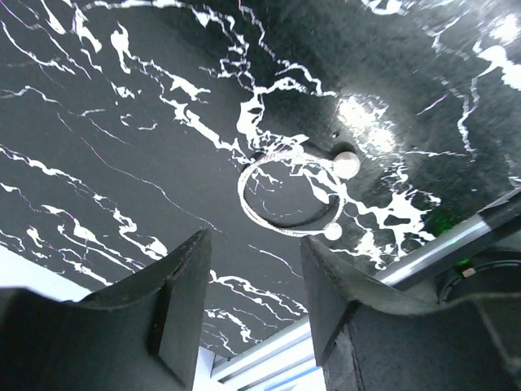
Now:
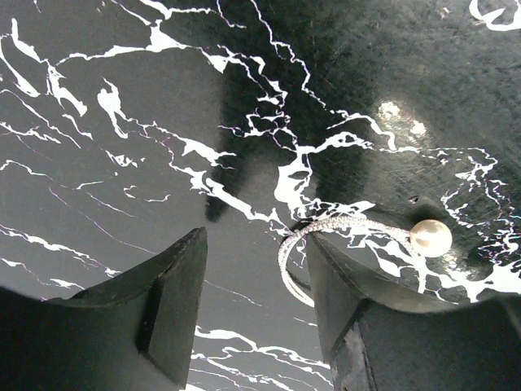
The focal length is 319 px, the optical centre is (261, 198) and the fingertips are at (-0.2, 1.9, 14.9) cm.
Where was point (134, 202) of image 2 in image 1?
[128, 129]
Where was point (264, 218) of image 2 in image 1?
[228, 147]
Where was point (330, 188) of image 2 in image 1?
[277, 123]
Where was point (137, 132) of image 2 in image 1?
[138, 68]
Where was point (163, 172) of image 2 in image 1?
[154, 103]
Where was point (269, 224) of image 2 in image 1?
[232, 153]
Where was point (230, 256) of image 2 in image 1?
[200, 181]
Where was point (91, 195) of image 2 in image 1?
[92, 122]
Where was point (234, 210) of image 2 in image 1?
[205, 139]
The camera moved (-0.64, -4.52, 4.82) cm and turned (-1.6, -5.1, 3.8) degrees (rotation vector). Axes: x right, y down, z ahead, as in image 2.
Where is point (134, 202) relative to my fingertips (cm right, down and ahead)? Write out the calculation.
Match in image 1: (128, 129)
Lens distortion: small
With the camera's turn undone = (128, 129) rotated by (1.6, 5.1, -3.8) degrees = (155, 130)
Shift in y = 130 − 202 = -72 px
Pixels from centre = 130 − 198 = -68 px
Depth = (focal length × move down − pixels from centre × move ahead) ÷ shift = (319 × (-4.52) − (-68) × 4.82) ÷ (-72) = (-1441.88 − (-327.76)) ÷ (-72) = -1114.12 ÷ (-72) = 15.5 cm
Right of the camera = (x − centre x) × depth ÷ focal length = (134 − 261) × 15.5 ÷ 319 = -6.2 cm
Down from the camera = (y − centre y) × depth ÷ focal length = (202 − 198) × 15.5 ÷ 319 = 0.2 cm
Offset = (right, down, depth) − fingertips = (-6.2, 0.2, 15.5) − (-0.2, 1.9, 14.9) = (-6.0, -1.7, 0.6) cm
Between the fingers? no
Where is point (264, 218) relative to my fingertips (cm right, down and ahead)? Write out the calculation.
Match in image 1: (228, 147)
Lens distortion: small
With the camera's turn undone = (228, 147) rotated by (1.6, 5.1, -3.8) degrees = (253, 140)
Shift in y = 140 − 218 = -78 px
Pixels from centre = 140 − 198 = -58 px
Depth = (focal length × move down − pixels from centre × move ahead) ÷ shift = (319 × (-4.52) − (-58) × 4.82) ÷ (-78) = (-1441.88 − (-279.56)) ÷ (-78) = -1162.32 ÷ (-78) = 14.9 cm
Right of the camera = (x − centre x) × depth ÷ focal length = (264 − 261) × 14.9 ÷ 319 = 0.1 cm
Down from the camera = (y − centre y) × depth ÷ focal length = (218 − 198) × 14.9 ÷ 319 = 0.9 cm
Offset = (right, down, depth) − fingertips = (0.1, 0.9, 14.9) − (-0.2, 1.9, 14.9) = (0.3, -1.0, 0.0) cm
Between the fingers? maybe
